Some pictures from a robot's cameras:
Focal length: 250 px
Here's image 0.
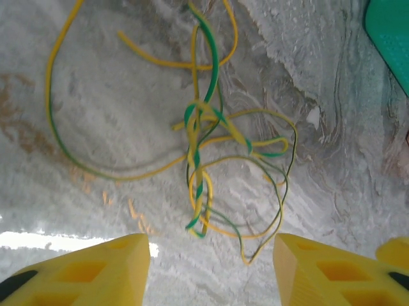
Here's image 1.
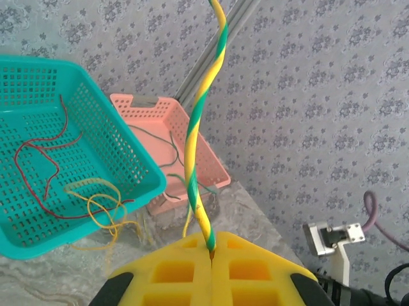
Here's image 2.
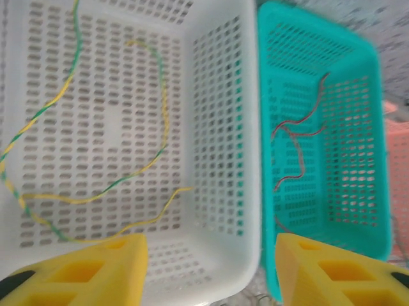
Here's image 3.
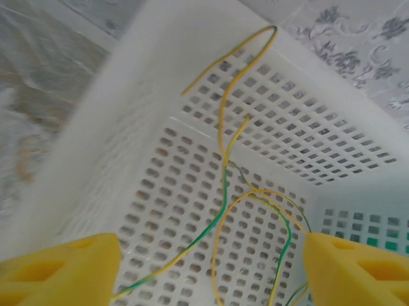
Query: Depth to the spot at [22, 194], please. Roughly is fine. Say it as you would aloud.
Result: Seventeen centimetres
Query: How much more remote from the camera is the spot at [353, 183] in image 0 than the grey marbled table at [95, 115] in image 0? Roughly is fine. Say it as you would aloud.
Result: Eighteen centimetres
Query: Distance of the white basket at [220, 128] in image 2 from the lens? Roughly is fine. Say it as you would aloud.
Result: Twenty-nine centimetres
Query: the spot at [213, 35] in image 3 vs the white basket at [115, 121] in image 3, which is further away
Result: The spot at [213, 35] in image 3
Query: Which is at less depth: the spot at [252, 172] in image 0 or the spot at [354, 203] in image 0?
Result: The spot at [252, 172] in image 0
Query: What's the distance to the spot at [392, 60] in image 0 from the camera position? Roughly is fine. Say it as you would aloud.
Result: Twenty-six centimetres
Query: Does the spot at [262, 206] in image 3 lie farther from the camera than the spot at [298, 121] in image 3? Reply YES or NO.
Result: YES
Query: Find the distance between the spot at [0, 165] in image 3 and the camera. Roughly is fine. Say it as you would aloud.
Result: Seventeen centimetres
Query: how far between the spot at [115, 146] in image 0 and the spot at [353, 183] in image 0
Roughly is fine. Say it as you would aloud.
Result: Twenty-eight centimetres
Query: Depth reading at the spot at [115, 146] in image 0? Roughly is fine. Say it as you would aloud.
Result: Thirteen centimetres
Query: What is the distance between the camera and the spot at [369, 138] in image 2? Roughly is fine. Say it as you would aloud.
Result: Forty-one centimetres
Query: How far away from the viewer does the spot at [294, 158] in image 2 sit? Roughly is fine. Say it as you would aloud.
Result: Forty-four centimetres
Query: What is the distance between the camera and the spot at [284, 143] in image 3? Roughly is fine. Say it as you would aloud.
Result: Twenty-two centimetres
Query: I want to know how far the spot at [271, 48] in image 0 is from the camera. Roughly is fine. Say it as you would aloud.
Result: Seventeen centimetres
